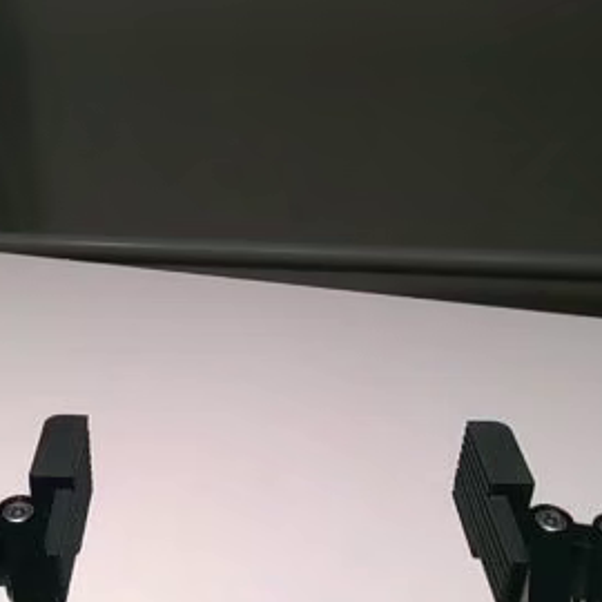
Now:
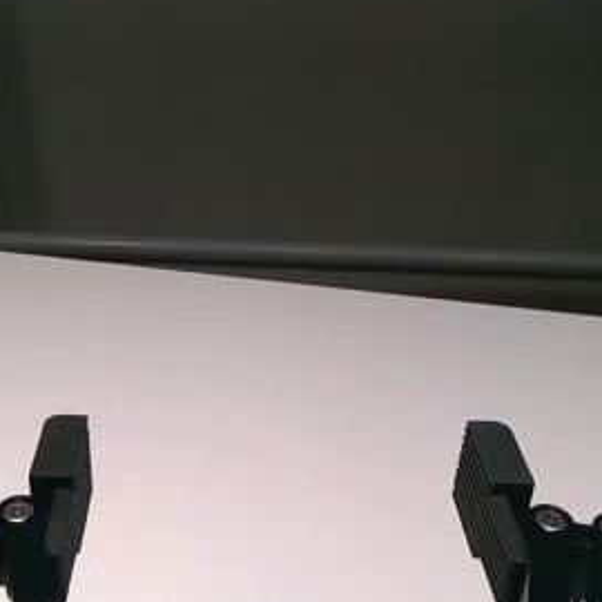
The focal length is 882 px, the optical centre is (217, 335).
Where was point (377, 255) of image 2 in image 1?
[376, 256]
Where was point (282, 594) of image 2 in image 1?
[279, 593]
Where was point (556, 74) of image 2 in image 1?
[554, 76]
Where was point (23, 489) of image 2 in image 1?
[23, 489]
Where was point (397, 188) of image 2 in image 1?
[396, 189]
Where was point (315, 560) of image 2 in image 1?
[313, 560]
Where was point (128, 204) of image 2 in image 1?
[126, 205]
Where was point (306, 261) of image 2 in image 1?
[305, 263]
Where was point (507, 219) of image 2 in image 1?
[505, 221]
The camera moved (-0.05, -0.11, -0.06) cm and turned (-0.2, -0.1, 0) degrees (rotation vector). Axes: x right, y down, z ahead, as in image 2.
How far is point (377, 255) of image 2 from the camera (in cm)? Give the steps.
Same point in image 1: (376, 256)
Lens distortion: small
Corrected for the turn = (376, 256) rotated by (0.2, 0.1, 0) degrees = (378, 253)
Shift in y = 253 - 255 = -2 px, too small to triangulate
Depth by eye ~ 76.6 cm
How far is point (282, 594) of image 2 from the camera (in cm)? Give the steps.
Same point in image 1: (279, 593)
Lens distortion: small
Corrected for the turn = (279, 593) rotated by (0.2, 0.1, 0) degrees = (280, 590)
Shift in y = 590 - 594 = -4 px, too small to triangulate
Depth by eye ~ 28.3 cm
